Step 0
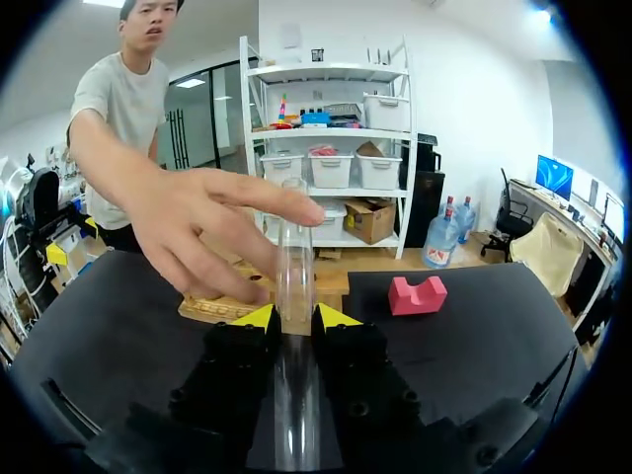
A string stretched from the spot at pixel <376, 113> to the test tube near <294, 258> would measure 1.35 metres.
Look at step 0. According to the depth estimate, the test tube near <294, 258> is 0.11 metres from the camera.
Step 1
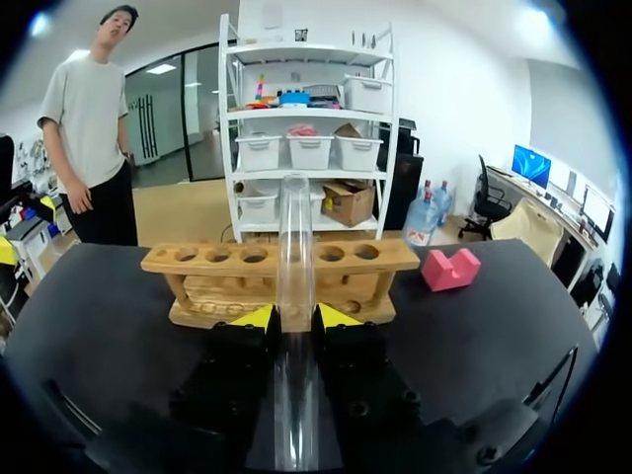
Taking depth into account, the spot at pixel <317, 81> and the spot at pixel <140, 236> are 2.26 metres apart.
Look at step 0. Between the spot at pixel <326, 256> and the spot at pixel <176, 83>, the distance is 3.90 metres.
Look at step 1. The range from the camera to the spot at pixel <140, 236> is 1.71 metres.
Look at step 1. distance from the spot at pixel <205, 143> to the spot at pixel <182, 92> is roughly 1.01 metres
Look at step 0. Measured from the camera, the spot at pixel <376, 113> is 1.11 metres away.
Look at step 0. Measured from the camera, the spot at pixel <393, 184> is 1.33 metres away.
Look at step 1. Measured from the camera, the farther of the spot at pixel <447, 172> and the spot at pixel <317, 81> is the spot at pixel <447, 172>.
